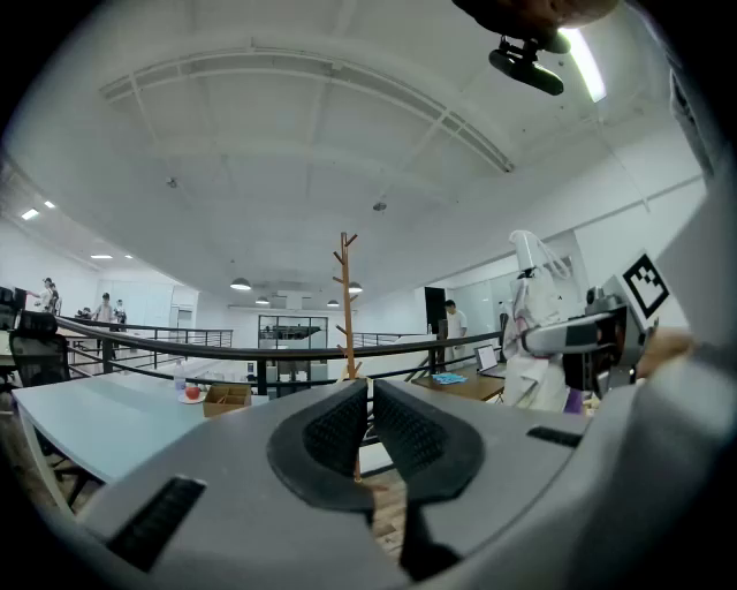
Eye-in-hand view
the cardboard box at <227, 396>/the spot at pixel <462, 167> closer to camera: The cardboard box at <227, 396>
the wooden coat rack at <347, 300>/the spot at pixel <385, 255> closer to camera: The wooden coat rack at <347, 300>
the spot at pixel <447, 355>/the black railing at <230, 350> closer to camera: The black railing at <230, 350>
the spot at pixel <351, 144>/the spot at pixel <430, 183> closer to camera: The spot at pixel <351, 144>
